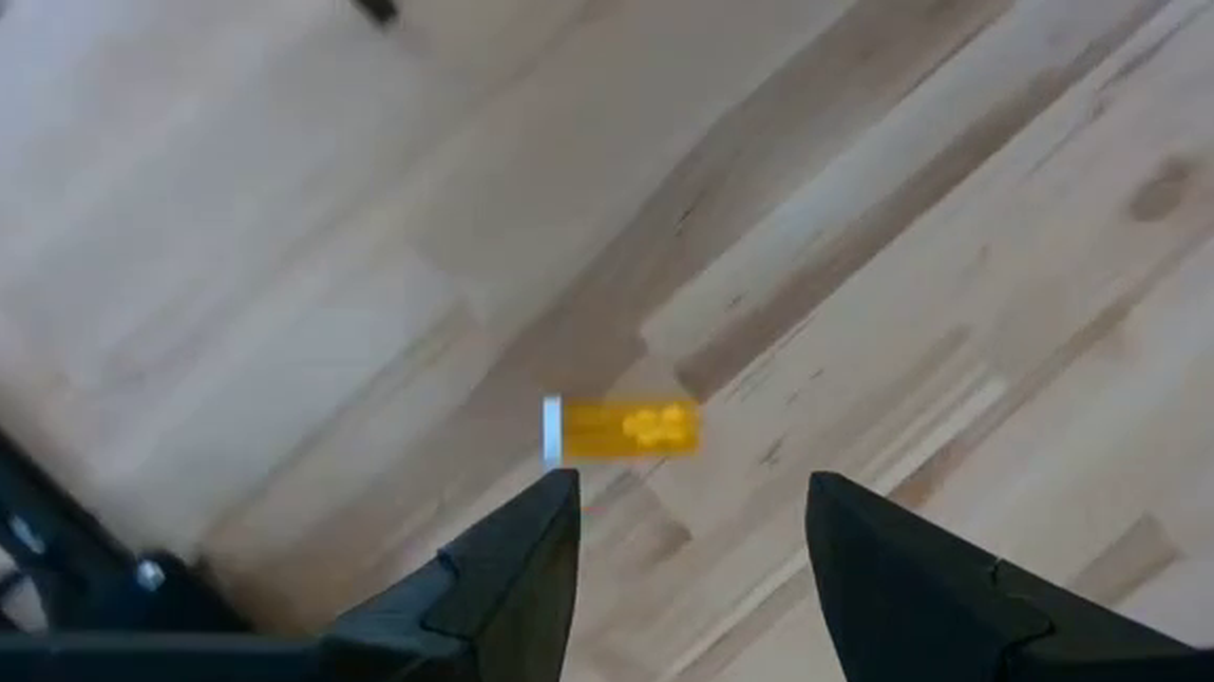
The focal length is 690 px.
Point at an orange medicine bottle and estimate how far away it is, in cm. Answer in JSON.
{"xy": [623, 429], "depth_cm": 29.4}
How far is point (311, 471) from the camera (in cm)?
28.5
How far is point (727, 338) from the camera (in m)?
0.29
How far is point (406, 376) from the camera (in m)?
0.28
